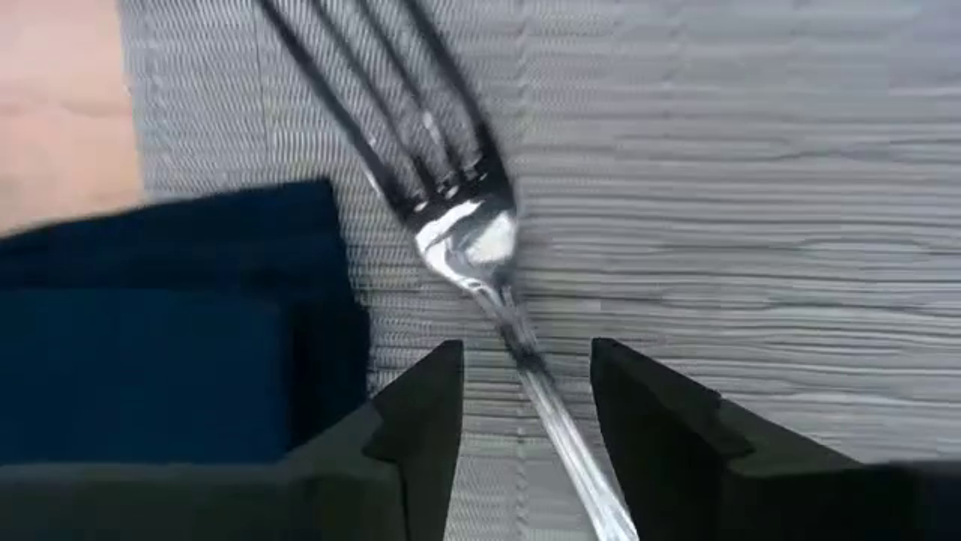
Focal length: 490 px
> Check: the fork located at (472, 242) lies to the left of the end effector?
Yes
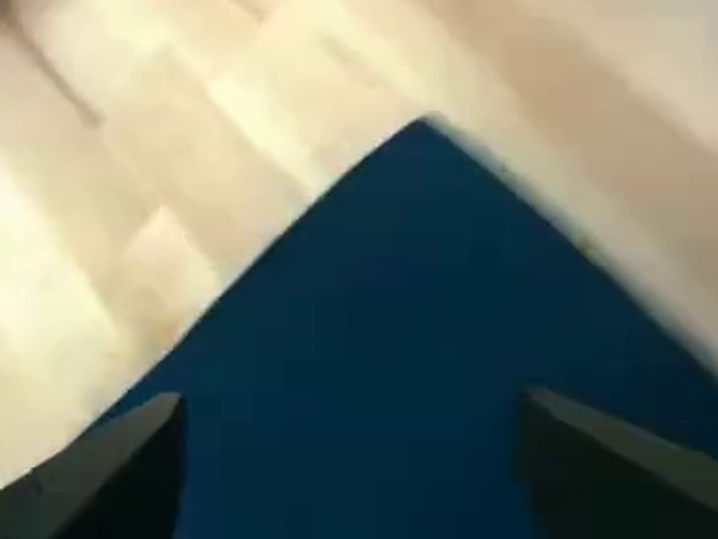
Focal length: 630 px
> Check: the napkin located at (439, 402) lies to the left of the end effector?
No
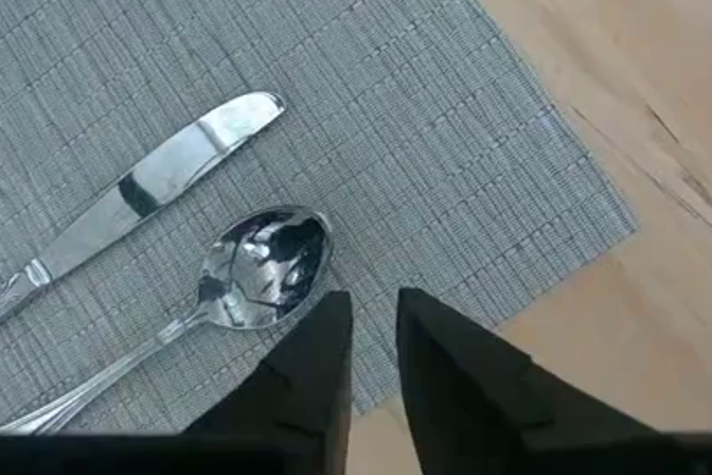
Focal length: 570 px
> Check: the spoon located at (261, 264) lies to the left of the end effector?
Yes
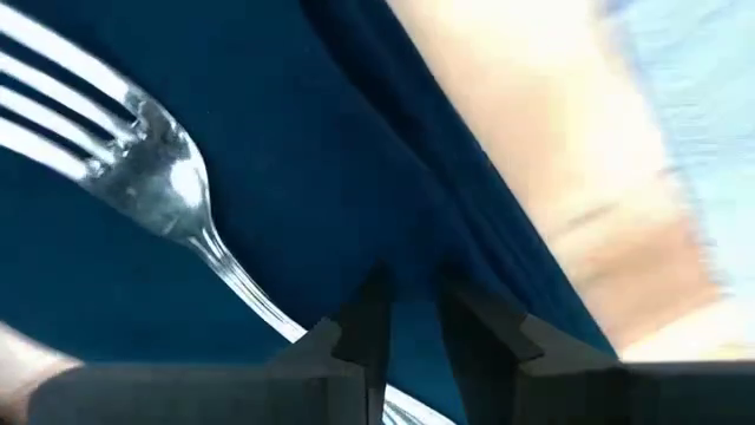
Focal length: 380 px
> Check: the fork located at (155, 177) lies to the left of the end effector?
Yes
